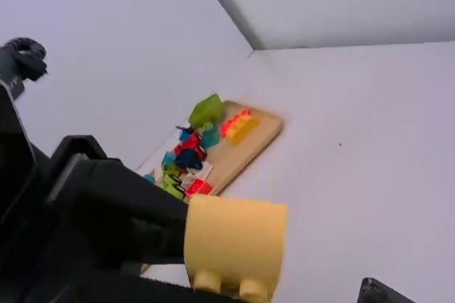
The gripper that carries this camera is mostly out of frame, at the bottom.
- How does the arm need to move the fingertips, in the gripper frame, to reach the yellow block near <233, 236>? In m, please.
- right by 0.004 m; up by 0.013 m; forward by 0.013 m
